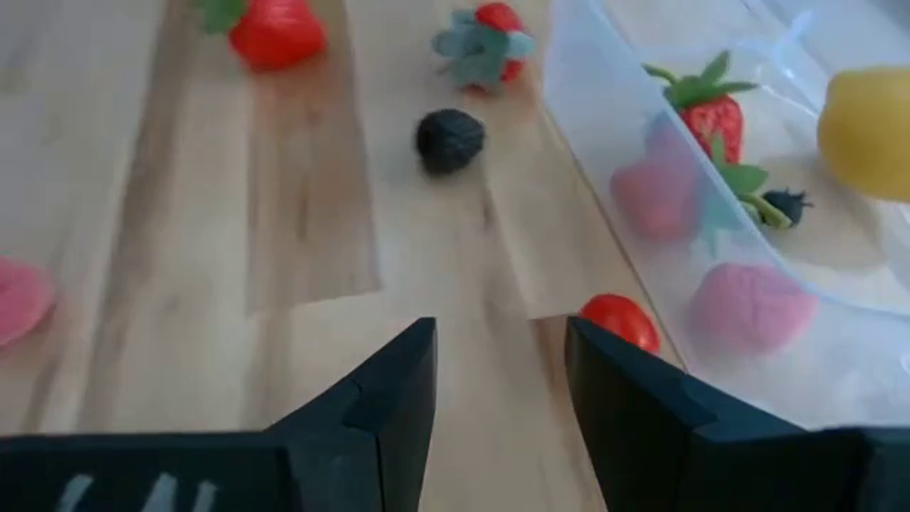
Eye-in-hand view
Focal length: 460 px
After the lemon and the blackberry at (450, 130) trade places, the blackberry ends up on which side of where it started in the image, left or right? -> right
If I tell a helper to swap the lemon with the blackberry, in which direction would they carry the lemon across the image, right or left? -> left
